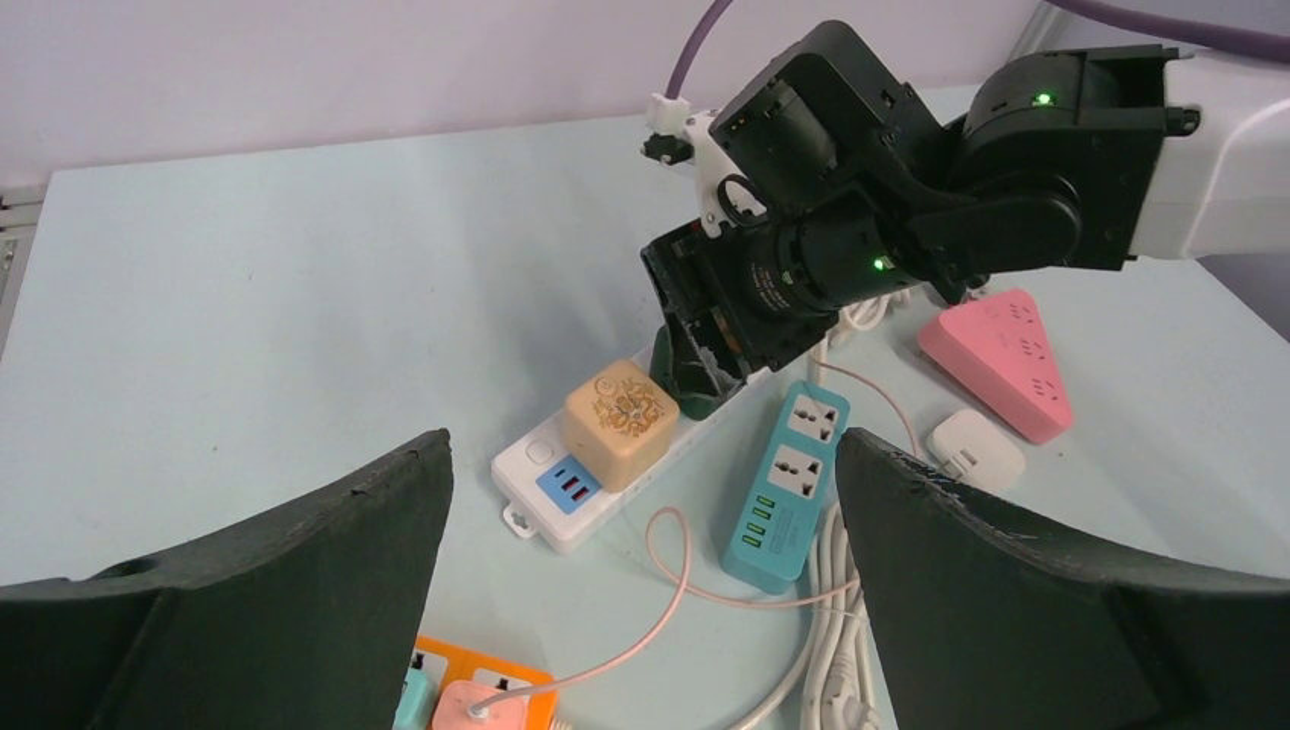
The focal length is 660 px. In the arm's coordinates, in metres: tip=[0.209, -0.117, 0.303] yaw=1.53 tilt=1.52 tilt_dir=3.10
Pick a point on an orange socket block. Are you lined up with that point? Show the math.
Orange socket block: pixel (460, 665)
Spot straight below the gripper: (593, 702)
Gap right in the picture ≈ -0.076 m
Gap up in the picture ≈ 0.011 m
Picture right, in the arm's axes = (cos(yaw), sin(yaw)) = (cos(1.53), sin(1.53)) = (0.041, 0.999)
Picture up, in the arm's axes = (-sin(yaw), cos(yaw)) = (-0.999, 0.041)
Move = gap right × picture right + gap up × picture up = -0.076 × (0.041, 0.999) + 0.011 × (-0.999, 0.041) = (-0.014, -0.075) m
Goal = tip + move = (0.209, -0.117) + (-0.014, -0.075) = (0.195, -0.192) m
Distance to move = √((-0.014)² + (-0.075)²) = 0.076 m
Lined up (within 0.02 m)? 0.076 ≥ 0.02, so no
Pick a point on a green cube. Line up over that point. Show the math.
Green cube: pixel (695, 409)
Spot straight below the gripper: (593, 702)
Gap right in the picture ≈ 0.061 m
Gap up in the picture ≈ 0.181 m
Picture right, in the arm's axes = (cos(yaw), sin(yaw)) = (cos(1.53), sin(1.53)) = (0.041, 0.999)
Picture up, in the arm's axes = (-sin(yaw), cos(yaw)) = (-0.999, 0.041)
Move = gap right × picture right + gap up × picture up = 0.061 × (0.041, 0.999) + 0.181 × (-0.999, 0.041) = (-0.178, 0.068) m
Goal = tip + move = (0.209, -0.117) + (-0.178, 0.068) = (0.031, -0.049) m
Distance to move = √((-0.178)² + 0.068²) = 0.191 m
Lined up already (within 0.02 m)? 0.191 ≥ 0.02, so no
